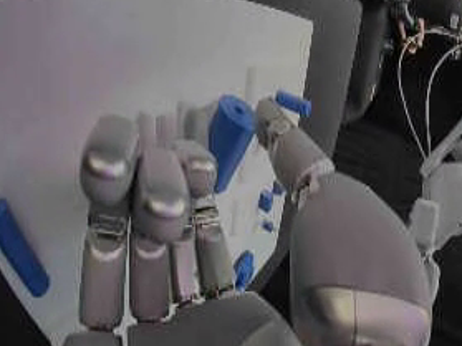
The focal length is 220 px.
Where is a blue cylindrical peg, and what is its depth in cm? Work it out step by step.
Pixel: (231, 139)
Edge pixels: (209, 138), (245, 150)
Span in pixels = √((245 - 209)² + (150 - 138)²) = 38 px
True span ≈ 2.9 cm
Depth = focal length · true span / span in pixels = 220 · 2.9 / 38 = 16.8 cm
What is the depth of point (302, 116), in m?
0.374
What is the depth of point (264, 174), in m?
0.308
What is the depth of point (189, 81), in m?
0.160
